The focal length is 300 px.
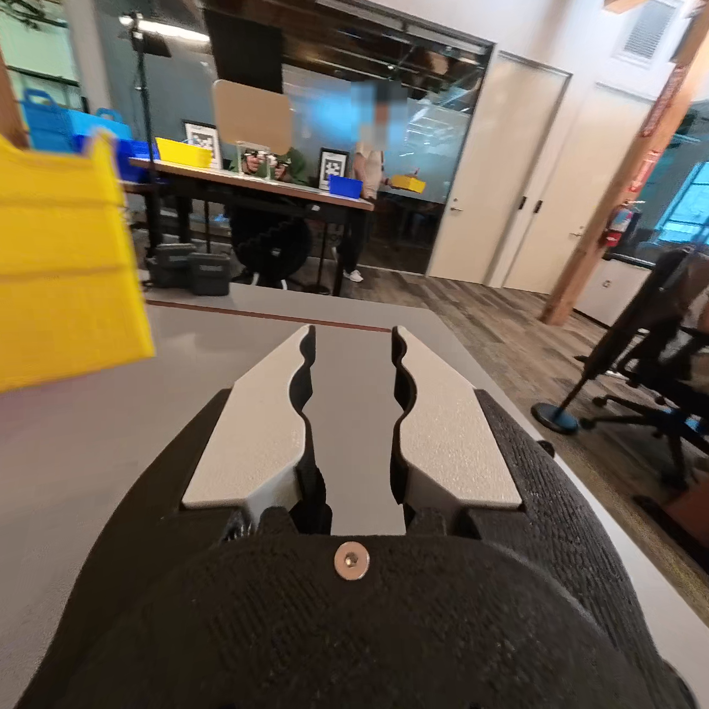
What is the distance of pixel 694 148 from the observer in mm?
3612

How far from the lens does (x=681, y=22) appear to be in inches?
121.11

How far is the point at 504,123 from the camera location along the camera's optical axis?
341.9 centimetres

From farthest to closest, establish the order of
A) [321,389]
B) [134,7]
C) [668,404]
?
[134,7], [668,404], [321,389]

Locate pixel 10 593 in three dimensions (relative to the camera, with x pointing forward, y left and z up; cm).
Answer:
(18.4, 21.3, -14.8)

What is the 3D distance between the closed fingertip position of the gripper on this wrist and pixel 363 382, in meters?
0.301

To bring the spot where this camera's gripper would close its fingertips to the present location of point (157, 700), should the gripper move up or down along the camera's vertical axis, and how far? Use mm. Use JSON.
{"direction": "down", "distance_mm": 57}

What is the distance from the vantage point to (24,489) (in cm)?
23.7

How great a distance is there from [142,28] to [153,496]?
1884mm

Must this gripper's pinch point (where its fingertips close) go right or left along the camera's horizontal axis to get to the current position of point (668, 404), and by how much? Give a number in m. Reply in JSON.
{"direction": "right", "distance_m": 1.619}

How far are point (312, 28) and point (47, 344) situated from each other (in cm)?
421.5

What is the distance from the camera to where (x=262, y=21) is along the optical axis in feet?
9.469

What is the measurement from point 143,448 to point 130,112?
168.19 inches

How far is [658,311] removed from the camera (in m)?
1.422

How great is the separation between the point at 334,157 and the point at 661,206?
4563mm

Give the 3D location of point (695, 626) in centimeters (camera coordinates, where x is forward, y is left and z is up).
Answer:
(23.7, -27.3, -21.7)

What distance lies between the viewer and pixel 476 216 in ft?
12.884

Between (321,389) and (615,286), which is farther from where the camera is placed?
(615,286)

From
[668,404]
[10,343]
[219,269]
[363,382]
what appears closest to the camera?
[10,343]

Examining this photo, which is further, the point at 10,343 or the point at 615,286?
the point at 615,286

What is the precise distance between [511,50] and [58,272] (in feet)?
15.088

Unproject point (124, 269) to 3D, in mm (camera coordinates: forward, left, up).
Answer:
(140, 108, 40)

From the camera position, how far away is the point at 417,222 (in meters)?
3.907

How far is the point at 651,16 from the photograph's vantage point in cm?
302.9

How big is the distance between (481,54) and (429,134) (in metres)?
0.819

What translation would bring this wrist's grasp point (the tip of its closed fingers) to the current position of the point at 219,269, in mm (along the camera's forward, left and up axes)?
(431, 265, 154)

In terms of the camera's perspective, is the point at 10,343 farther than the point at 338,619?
Yes
